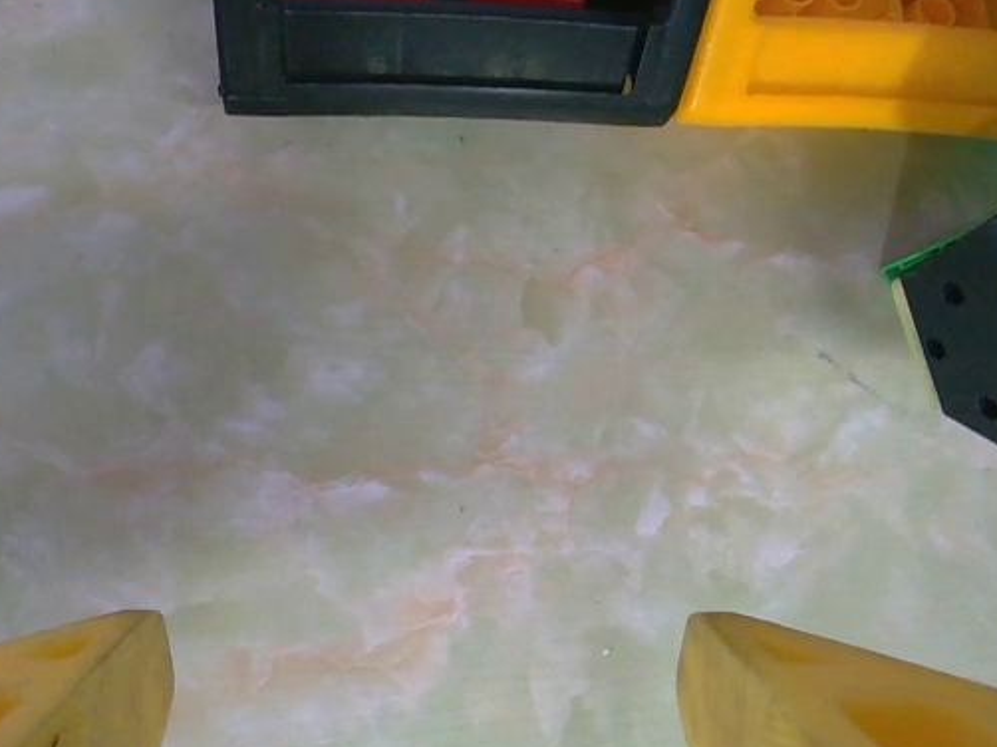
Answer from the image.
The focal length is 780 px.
Operator: What planar move lines the claw up with the yellow-orange bin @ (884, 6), no forward motion?
Robot: 5.4 inches right, then 2.0 inches up.
Operator: the depth at the yellow-orange bin?
Robot: 9.3 inches.
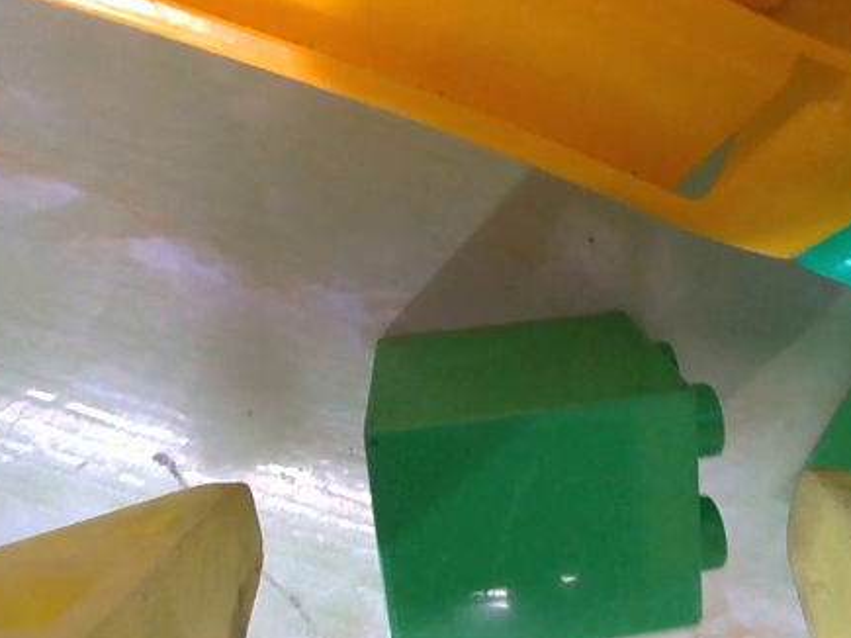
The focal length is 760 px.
Operator: the depth at the green lego @ (546, 517)?
Robot: 3.4 inches.
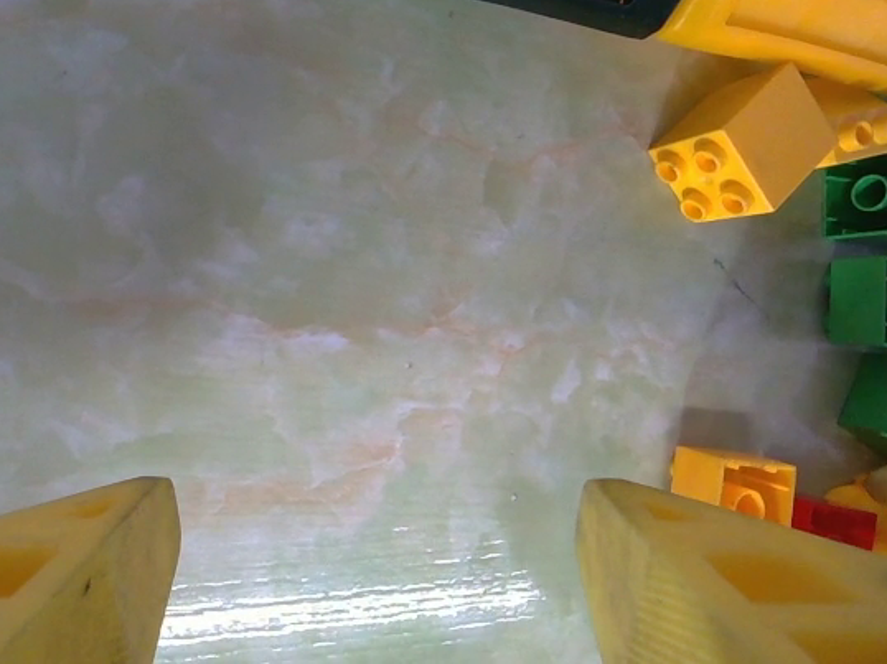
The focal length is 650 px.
Operator: the depth at the red lego @ (843, 524)?
Robot: 8.4 inches.
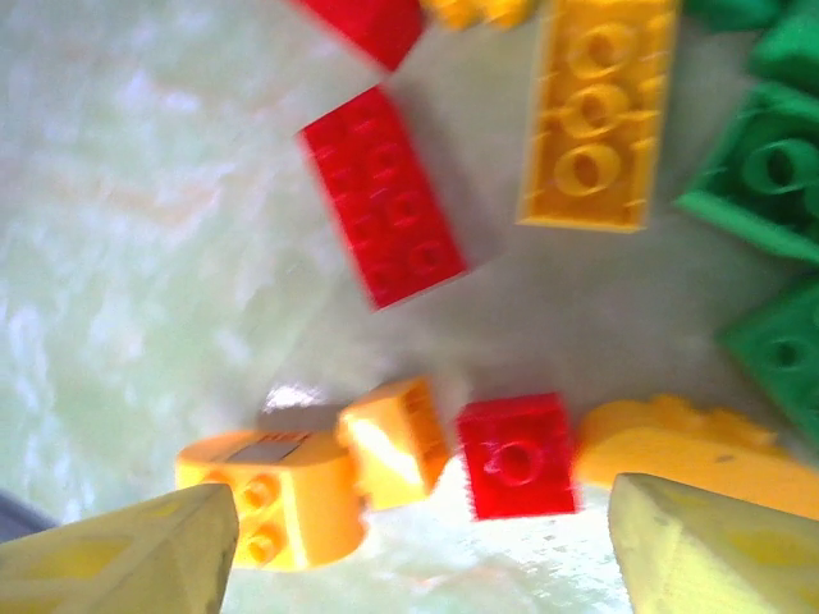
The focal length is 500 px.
Operator: the depth at the green brick @ (755, 191)?
Robot: 5.0 inches.
